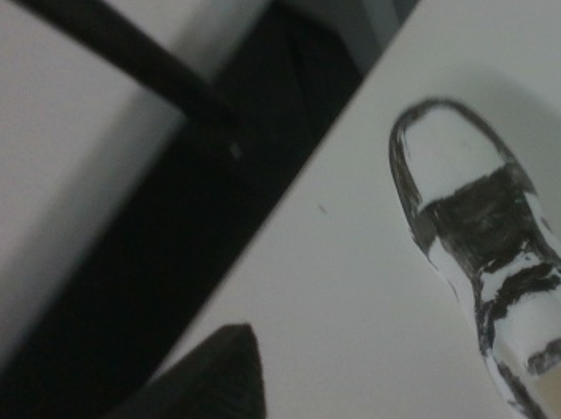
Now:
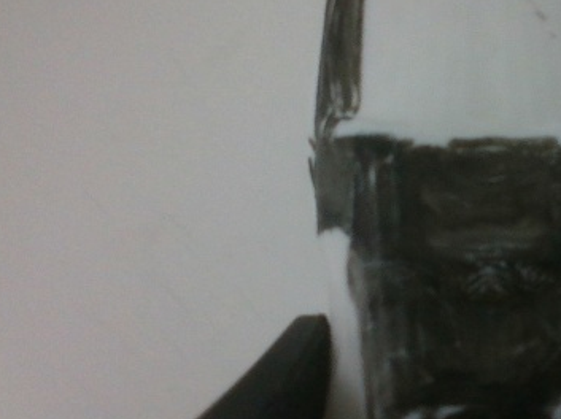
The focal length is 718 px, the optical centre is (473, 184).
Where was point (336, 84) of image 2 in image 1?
moved
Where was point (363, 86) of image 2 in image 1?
moved
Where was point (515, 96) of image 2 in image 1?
moved
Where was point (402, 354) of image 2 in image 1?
moved
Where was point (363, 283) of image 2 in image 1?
moved
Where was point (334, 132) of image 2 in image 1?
moved
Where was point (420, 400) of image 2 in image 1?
moved
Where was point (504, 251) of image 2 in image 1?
moved
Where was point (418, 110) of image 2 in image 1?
moved
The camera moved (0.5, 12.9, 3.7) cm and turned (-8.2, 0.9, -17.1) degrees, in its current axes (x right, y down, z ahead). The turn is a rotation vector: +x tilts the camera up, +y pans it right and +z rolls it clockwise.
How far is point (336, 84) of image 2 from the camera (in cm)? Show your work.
In image 1: it moved, so can't triangulate
Depth: about 9.3 cm
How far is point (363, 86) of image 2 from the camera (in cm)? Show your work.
In image 1: it moved, so can't triangulate
Depth: about 9.1 cm
